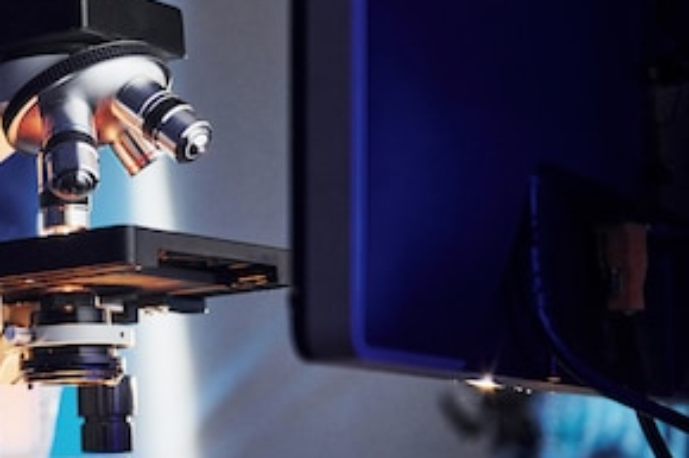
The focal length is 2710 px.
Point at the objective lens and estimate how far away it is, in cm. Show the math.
Location: (162, 117)
Endpoints: (122, 88), (205, 150)
Size in pixels = √((205 − 122)² + (150 − 88)²) = 104 px
Actual size ≈ 4.3 cm
Distance from the camera = focal length × actual size / size in pixels = 2710 × 4.3 / 104 = 112.0 cm
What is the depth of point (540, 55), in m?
1.02
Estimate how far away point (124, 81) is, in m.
1.15
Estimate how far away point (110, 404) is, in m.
1.17
